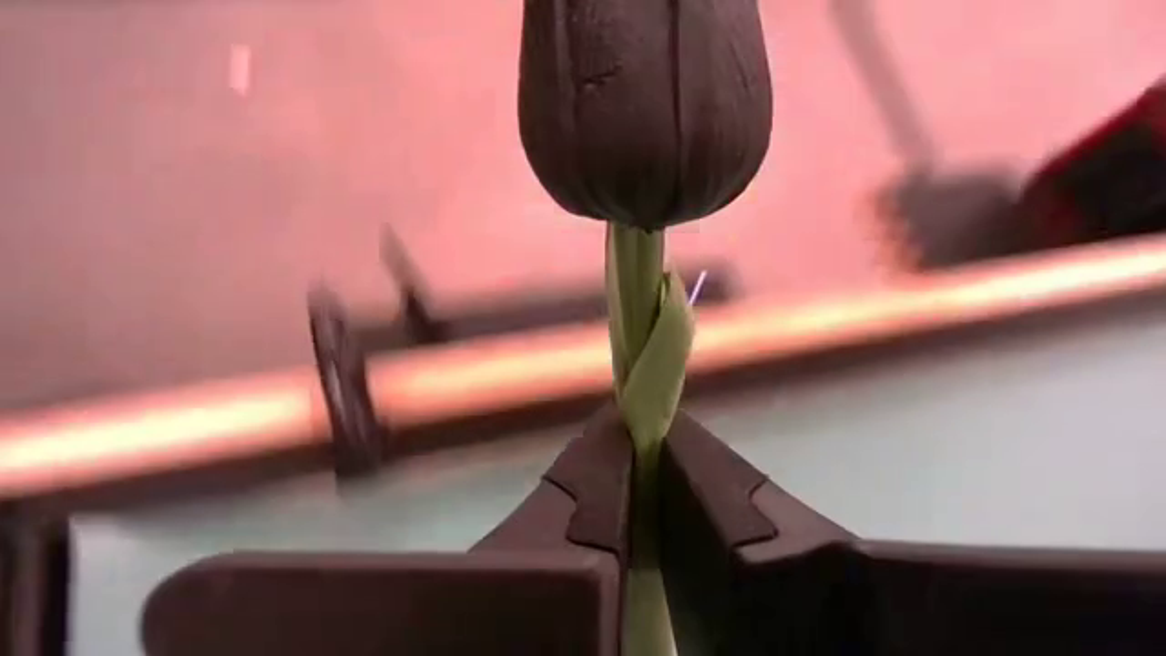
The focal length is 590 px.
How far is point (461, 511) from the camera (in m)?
0.24
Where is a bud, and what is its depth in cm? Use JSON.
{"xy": [645, 97], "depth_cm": 7.5}
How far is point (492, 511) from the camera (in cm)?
24.6
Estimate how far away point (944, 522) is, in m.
0.28
